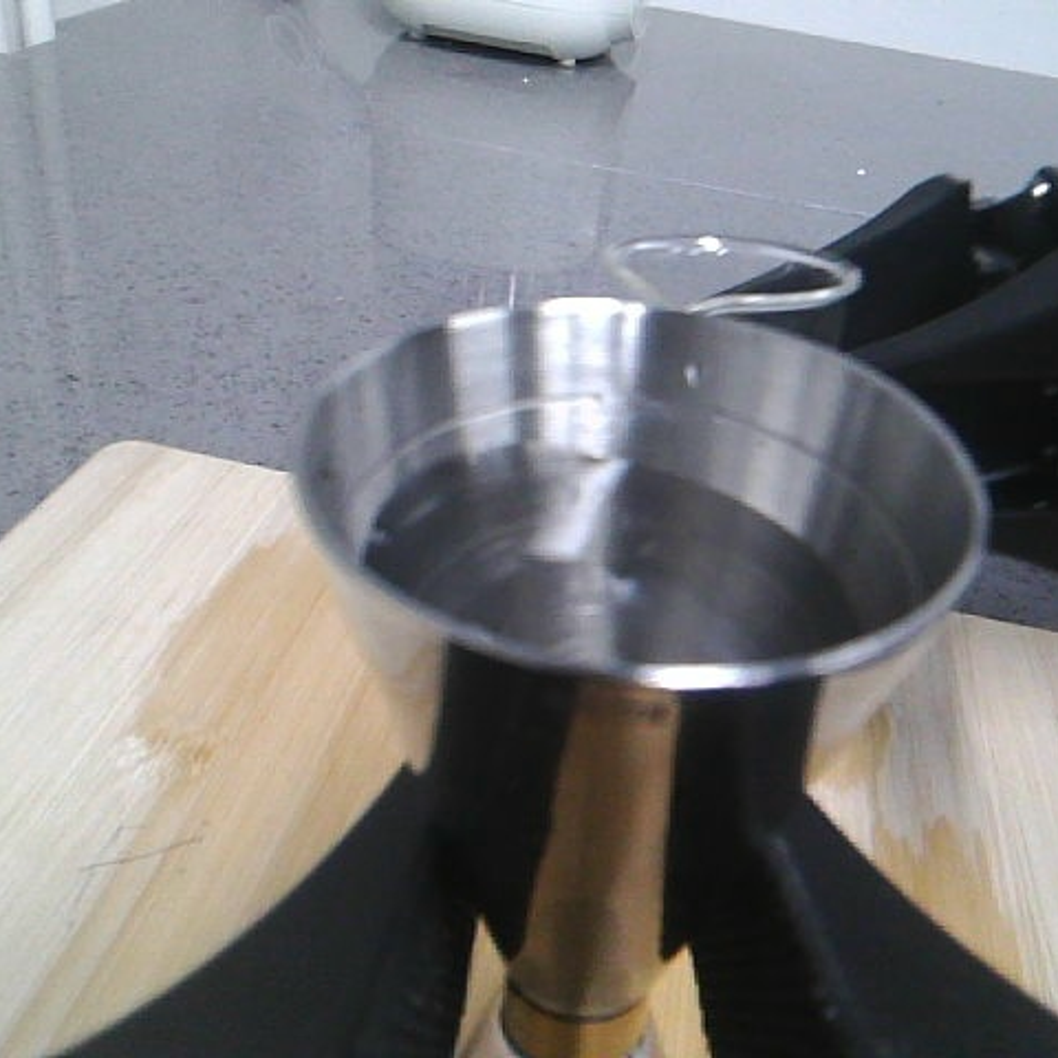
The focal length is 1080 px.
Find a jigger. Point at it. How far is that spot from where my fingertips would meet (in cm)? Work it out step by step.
Where the fingertips would meet: pixel (590, 793), depth ≈ 11.6 cm
Jigger: pixel (644, 545), depth ≈ 10.1 cm
Ahead = object depth - fingertip depth = 10.1 - 11.6 = -1.5 cm
Right of the fingertips ≈ 0.5 cm
Down from the fingertips ≈ -2.7 cm
Straight-line distance = sqrt(ahead^2 + right^2 + down^2) = sqrt((-1.5)^2 + 0.5^2 + (-2.7)^2) = 3.1 cm
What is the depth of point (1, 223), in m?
0.456
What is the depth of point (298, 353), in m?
0.402
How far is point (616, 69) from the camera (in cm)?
88.2
